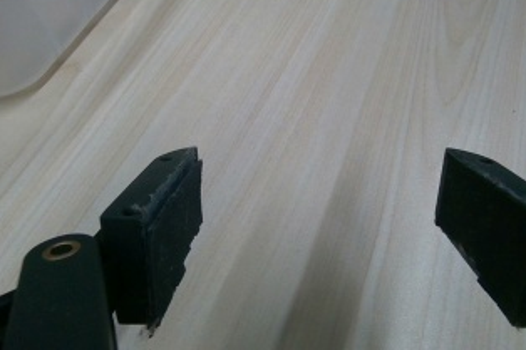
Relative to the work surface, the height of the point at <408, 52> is 0.0cm.
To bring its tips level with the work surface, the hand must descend 3.5cm.
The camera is 13.5cm above the work surface.
